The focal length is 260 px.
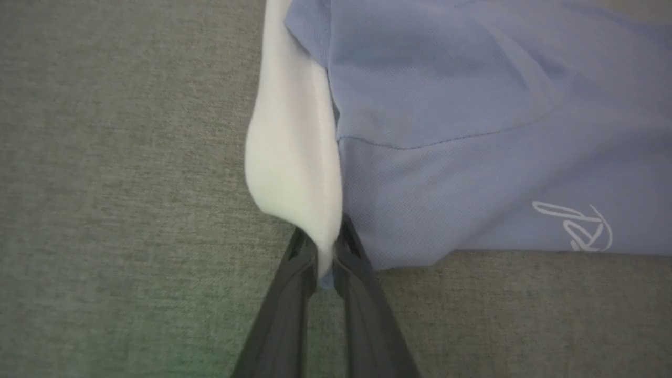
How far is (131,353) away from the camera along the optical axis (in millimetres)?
83

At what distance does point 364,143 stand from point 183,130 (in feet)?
0.254

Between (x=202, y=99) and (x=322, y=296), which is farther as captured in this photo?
(x=202, y=99)

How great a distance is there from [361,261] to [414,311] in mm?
44

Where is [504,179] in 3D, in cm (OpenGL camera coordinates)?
(7.8, 0.2, -11.4)

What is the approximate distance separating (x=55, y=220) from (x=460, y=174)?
161mm

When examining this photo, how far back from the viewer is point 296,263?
2.91 inches

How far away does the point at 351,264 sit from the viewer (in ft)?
0.240

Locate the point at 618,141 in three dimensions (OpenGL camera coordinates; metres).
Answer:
(0.160, 0.024, -0.134)

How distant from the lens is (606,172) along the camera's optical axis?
131 mm

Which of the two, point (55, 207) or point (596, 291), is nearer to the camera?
point (55, 207)

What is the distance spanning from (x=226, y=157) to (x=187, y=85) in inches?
1.72

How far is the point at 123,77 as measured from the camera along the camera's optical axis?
0.381 feet

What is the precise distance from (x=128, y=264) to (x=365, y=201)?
90mm

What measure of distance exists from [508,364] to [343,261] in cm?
9.0

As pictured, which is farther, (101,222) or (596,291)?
(596,291)

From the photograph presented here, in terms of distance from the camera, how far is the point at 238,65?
0.128 meters

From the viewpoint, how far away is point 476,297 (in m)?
0.105

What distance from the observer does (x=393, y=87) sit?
128mm

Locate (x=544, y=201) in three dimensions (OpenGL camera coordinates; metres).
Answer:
(0.099, -0.009, -0.117)

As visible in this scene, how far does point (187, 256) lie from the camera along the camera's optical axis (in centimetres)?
9.4
